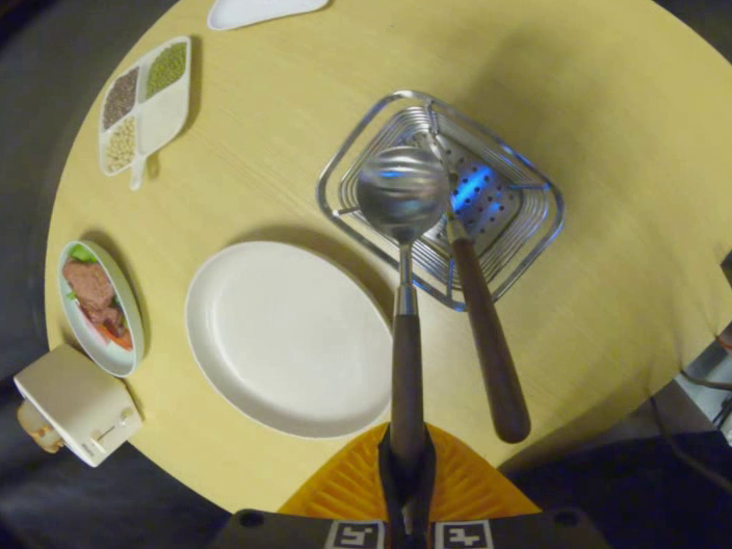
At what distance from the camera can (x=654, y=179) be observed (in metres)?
0.18

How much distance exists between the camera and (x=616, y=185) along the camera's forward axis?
196mm

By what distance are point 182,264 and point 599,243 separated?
0.38 m

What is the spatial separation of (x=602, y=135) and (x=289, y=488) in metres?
0.59

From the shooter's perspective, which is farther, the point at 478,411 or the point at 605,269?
the point at 478,411

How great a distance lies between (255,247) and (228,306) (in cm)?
8.0

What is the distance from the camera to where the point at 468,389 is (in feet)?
0.89

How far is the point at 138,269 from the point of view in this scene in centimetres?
33.3

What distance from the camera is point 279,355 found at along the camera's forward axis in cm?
30.4

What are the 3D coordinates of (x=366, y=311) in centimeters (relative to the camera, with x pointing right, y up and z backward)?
(0.0, -3.2, -26.1)

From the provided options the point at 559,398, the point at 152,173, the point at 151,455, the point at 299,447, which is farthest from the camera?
the point at 151,455

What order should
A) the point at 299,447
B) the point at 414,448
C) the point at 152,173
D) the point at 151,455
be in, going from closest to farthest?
the point at 414,448 < the point at 152,173 < the point at 299,447 < the point at 151,455

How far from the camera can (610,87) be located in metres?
0.18

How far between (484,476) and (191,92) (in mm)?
402

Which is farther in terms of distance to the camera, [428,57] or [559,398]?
[559,398]

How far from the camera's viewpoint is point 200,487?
469 mm

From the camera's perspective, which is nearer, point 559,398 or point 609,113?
point 609,113

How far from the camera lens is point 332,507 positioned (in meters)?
0.08

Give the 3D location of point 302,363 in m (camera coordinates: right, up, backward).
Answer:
(-0.061, -0.092, -0.302)

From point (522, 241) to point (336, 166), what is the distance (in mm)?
153

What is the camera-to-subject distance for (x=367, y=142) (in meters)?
0.24

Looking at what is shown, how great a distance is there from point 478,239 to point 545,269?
0.190 ft

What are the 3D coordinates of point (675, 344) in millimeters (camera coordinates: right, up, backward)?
(274, -66, -204)
